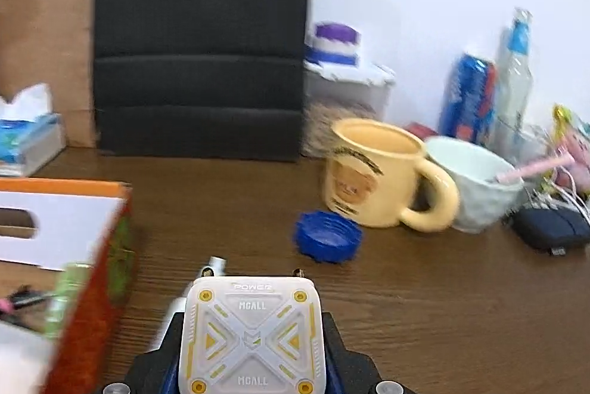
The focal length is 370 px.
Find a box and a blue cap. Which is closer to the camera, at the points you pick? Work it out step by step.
Box: at (20, 215), depth ≈ 24.8 cm
Blue cap: at (328, 237), depth ≈ 29.0 cm
Depths: 24.8 < 29.0
Closer: box
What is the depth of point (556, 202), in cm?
38.2
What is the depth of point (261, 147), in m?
0.432
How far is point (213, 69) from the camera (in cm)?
38.5
